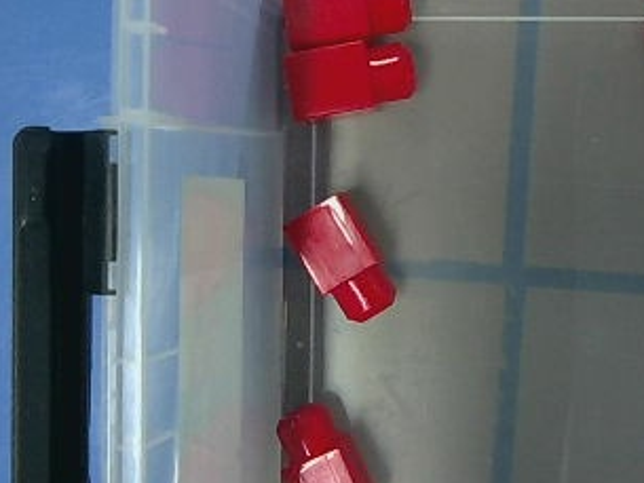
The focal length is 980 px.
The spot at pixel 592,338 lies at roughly 45.9 centimetres from the camera.
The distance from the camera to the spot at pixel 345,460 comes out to 44.5 centimetres.
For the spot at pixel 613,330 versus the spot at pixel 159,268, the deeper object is the spot at pixel 613,330.
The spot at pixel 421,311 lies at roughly 46.7 centimetres from the camera.
